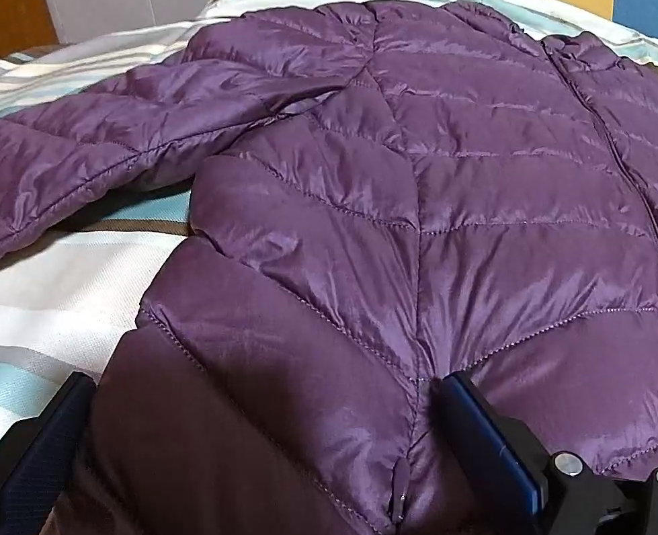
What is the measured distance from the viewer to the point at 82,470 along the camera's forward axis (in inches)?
3.43

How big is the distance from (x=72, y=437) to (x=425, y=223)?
0.128 metres

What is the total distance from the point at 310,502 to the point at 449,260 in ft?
0.273

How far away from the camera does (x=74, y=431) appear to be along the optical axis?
0.286ft

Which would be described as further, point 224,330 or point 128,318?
point 128,318

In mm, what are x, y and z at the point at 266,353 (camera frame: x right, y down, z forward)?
(-16, 22, 103)

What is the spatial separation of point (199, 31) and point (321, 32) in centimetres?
8.4

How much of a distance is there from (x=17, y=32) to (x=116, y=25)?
35.7 cm

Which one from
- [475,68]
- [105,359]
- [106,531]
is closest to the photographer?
[106,531]

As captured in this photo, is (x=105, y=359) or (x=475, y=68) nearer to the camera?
(x=105, y=359)

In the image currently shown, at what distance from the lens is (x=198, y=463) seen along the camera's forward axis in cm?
8.6

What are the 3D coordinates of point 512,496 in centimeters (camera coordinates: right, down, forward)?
(4.0, 4.7, 7.1)

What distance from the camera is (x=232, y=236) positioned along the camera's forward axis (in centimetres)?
13.3

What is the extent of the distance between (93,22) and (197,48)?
133.5 cm

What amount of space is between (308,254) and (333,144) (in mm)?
65

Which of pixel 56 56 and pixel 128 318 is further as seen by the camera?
pixel 56 56

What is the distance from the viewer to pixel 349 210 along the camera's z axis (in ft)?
0.470

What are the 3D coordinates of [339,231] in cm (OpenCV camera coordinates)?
(0.3, -1.2, 13.6)

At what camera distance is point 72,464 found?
8.4 centimetres

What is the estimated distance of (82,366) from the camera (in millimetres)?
126

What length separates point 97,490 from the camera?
0.277 ft

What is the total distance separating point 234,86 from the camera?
205mm

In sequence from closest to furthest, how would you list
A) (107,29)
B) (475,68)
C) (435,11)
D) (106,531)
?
(106,531) → (475,68) → (435,11) → (107,29)
